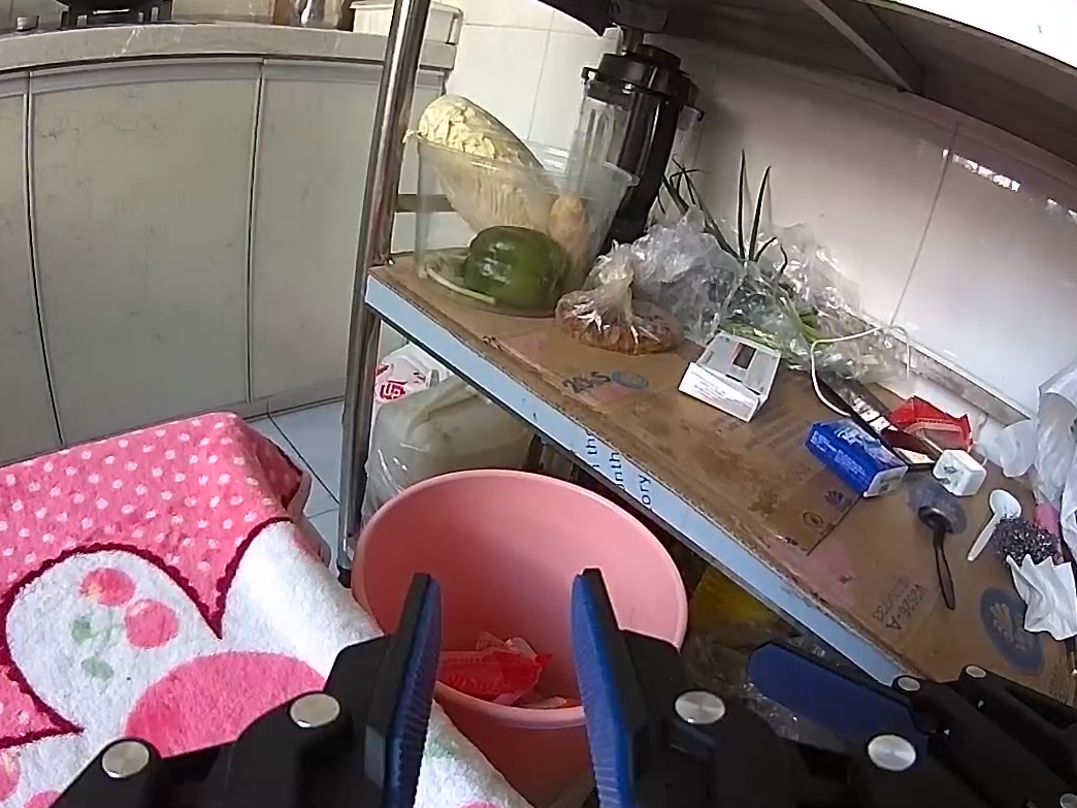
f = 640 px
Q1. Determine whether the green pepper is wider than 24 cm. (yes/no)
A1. no

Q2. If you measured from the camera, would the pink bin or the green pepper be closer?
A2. The pink bin is the nearer one.

